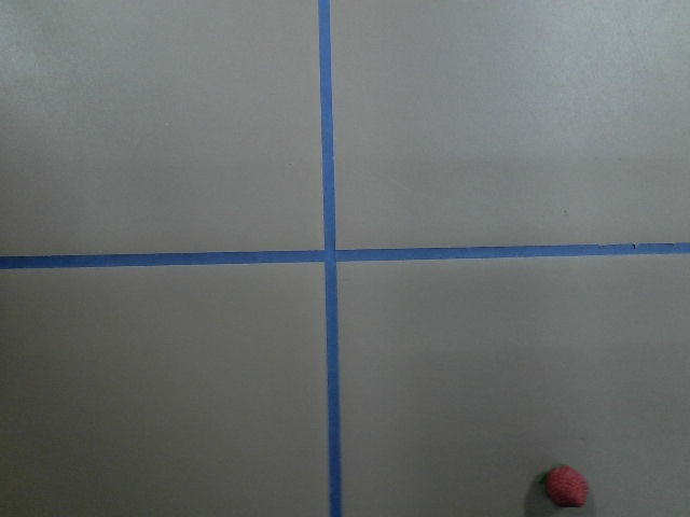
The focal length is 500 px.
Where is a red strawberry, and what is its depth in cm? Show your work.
Location: (566, 485)
Opposite edges: (546, 486), (588, 486)
Apparent size = 588 - 546 = 42 px
Real size: about 3.3 cm
Distance from the camera = focal length * real size / apparent size = 500 * 3.3 / 42 = 39.3 cm
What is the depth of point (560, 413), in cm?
39.9
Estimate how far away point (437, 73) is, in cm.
41.2
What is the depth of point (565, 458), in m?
0.40
